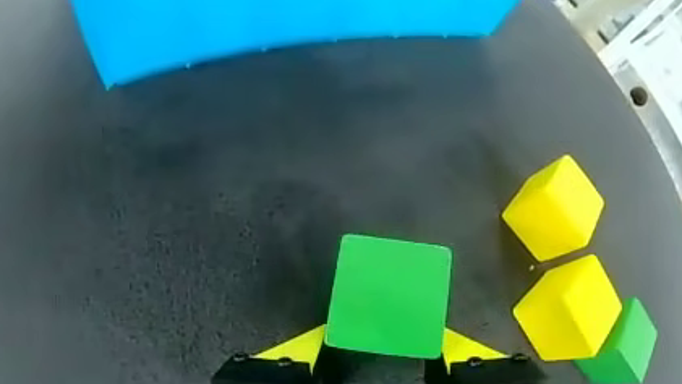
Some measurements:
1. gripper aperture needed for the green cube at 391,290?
2.8 centimeters
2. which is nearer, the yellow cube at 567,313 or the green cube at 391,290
the green cube
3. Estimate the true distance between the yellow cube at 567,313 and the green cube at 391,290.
6.6 centimeters
